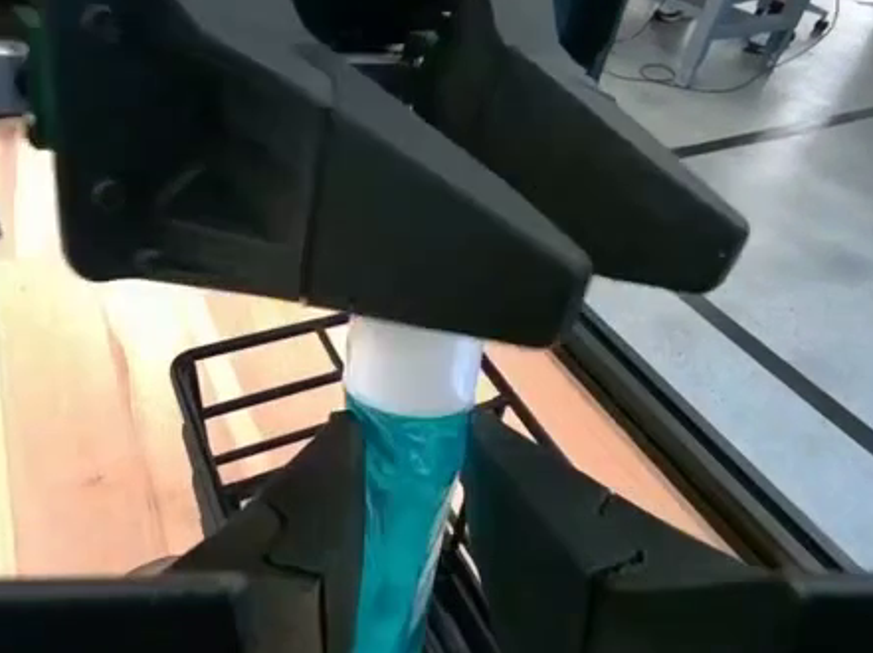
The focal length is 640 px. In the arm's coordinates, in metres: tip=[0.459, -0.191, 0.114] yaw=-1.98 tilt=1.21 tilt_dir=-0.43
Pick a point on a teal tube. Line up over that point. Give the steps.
Teal tube: pixel (416, 446)
Going straight down, the gripper lands at: (421, 439)
Error right in the picture ≈ -0.002 m
Error up in the picture ≈ -0.007 m
Picture right, in the arm's axes = (cos(yaw), sin(yaw)) = (cos(-1.98), sin(-1.98)) = (-0.398, -0.917)
Picture up, in the arm's axes = (-sin(yaw), cos(yaw)) = (0.917, -0.398)
Move = error right × picture right + error up × picture up = -0.002 × (-0.398, -0.917) + (-0.007) × (0.917, -0.398) = (-0.006, 0.005) m
Goal = tip + move = (0.459, -0.191) + (-0.006, 0.005) = (0.453, -0.186) m
Distance to move = √((-0.006)² + 0.005²) = 0.008 m
Lined up before moving (within 0.02 m)? 0.008 < 0.02, so yes
